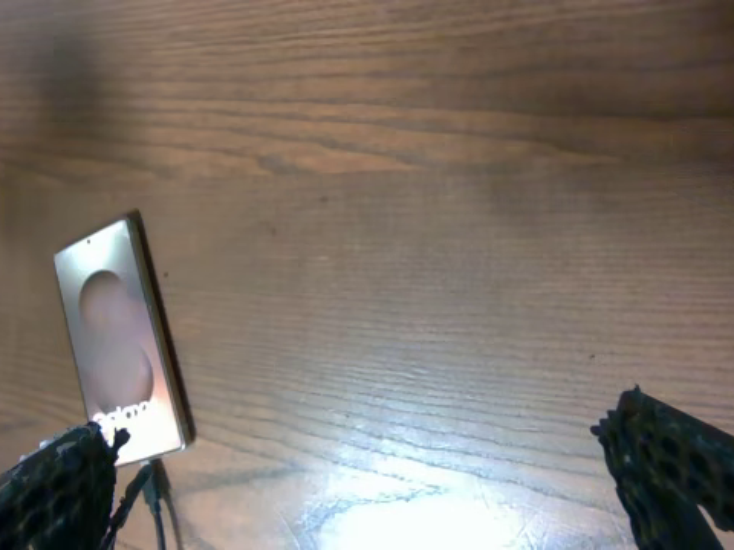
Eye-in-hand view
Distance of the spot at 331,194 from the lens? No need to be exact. 30 cm
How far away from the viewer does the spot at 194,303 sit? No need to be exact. 32 cm
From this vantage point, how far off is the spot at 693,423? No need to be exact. 8 cm
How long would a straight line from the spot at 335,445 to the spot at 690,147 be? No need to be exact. 25 cm
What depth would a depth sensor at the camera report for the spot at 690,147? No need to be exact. 25 cm
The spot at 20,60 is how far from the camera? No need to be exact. 39 cm
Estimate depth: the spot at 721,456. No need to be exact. 7 cm
